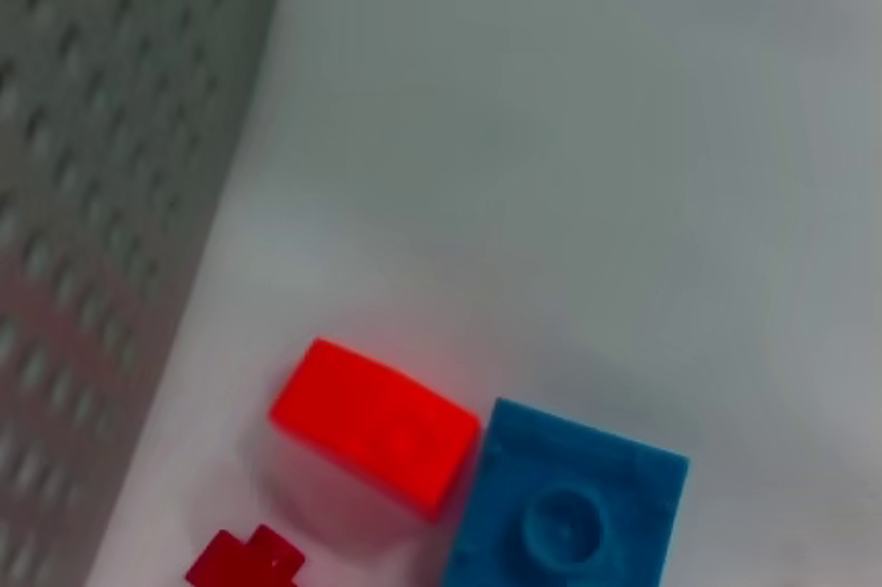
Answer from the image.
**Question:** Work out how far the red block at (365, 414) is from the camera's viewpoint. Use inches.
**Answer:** ~7.7 in

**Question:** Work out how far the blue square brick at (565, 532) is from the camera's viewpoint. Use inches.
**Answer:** ~7.7 in

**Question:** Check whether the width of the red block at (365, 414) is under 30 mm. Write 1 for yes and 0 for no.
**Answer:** 1

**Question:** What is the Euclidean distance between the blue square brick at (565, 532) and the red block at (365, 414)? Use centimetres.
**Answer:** ~3.6 cm

